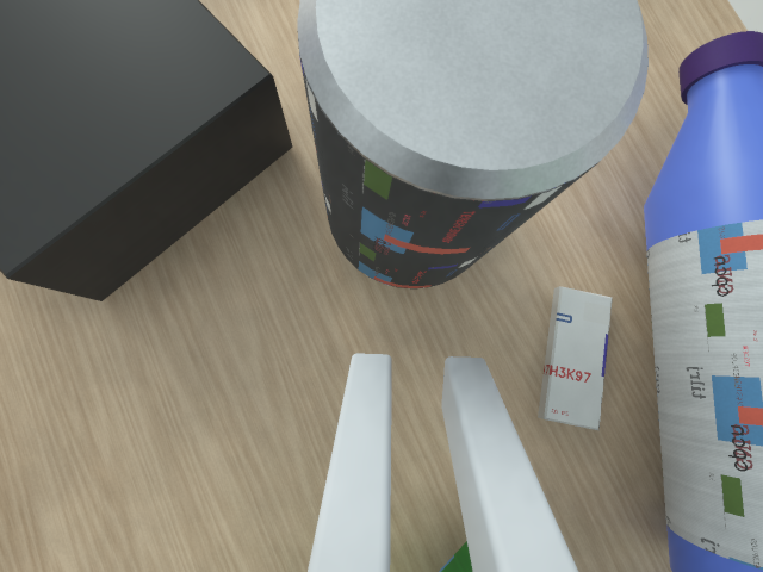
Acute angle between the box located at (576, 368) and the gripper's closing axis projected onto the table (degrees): 80°
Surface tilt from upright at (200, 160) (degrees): 0°
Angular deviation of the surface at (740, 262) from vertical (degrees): 44°
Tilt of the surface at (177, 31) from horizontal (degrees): 0°
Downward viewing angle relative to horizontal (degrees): 79°
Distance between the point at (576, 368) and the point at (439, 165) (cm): 13.4 centimetres
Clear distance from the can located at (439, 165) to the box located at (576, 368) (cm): 3.7 centimetres
